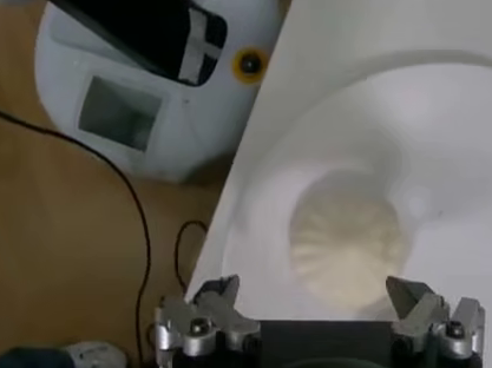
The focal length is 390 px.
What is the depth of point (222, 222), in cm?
29.2
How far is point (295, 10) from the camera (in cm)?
31.5
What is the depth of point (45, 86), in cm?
86.6
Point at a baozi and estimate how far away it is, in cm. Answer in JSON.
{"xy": [343, 236], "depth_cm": 24.1}
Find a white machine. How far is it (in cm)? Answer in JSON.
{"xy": [176, 119], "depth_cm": 83.5}
